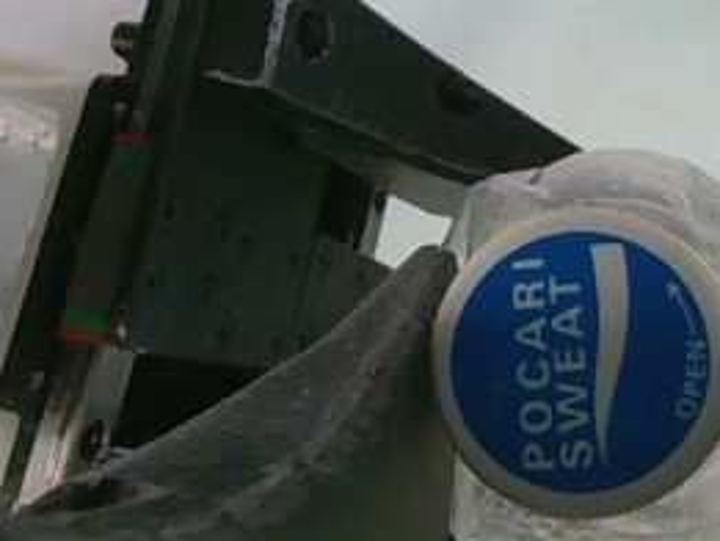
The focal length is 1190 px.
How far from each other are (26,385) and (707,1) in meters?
0.515

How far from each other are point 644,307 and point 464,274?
0.71 inches

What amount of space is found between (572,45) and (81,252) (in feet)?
1.651

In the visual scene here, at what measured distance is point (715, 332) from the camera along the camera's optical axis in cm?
11.1

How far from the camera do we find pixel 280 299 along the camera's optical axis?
0.210 meters

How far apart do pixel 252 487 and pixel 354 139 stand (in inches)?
4.60

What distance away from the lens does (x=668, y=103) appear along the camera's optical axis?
1.942ft

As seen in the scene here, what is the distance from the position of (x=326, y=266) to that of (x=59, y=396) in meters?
0.054

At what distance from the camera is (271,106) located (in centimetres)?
18.7

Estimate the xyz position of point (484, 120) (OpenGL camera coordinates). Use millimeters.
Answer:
(22, 26, -206)

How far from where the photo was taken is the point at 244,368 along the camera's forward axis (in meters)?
0.207

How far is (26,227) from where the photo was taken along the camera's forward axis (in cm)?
13.4

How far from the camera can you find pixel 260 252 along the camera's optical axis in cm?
20.2

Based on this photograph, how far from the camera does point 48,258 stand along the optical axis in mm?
182

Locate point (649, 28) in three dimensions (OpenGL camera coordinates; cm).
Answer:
(15.6, 13.1, -62.4)

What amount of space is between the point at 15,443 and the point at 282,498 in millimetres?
108

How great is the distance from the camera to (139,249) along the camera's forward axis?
179mm

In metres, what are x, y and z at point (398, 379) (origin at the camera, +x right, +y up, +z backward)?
(0.004, -0.010, -0.110)
